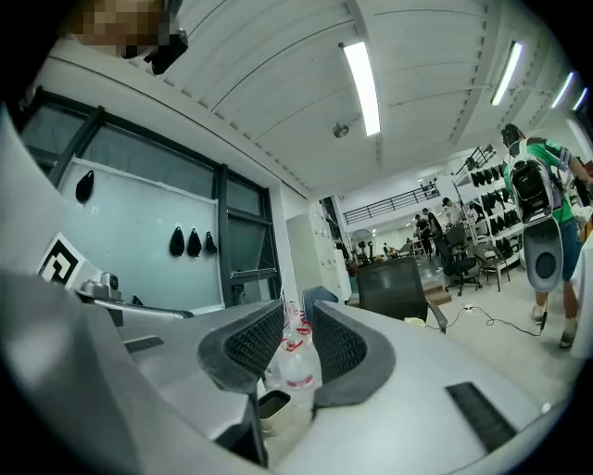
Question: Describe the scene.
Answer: A wide fisheye view shows a bright indoor workspace with a white ceiling, strip lights and dark-framed windows on the left. Gripper jaws with dark textured pads fill the foreground, with clear plastic bottles between them. Behind them are office chairs, shelves of dark items, and several people, including one in a green top wearing a backpack-like device.

Question: Roughly how far is the black chair located at (394, 284) from pixel (269, 245) in the actual scene, in feet? Digits only.
Answer: 5.9

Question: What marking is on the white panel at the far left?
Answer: It has a black-and-white square pattern, like a printed marker tag.

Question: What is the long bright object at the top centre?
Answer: It is a tube-style ceiling light that is switched on.

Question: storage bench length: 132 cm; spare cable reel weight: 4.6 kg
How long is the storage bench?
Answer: 132 cm

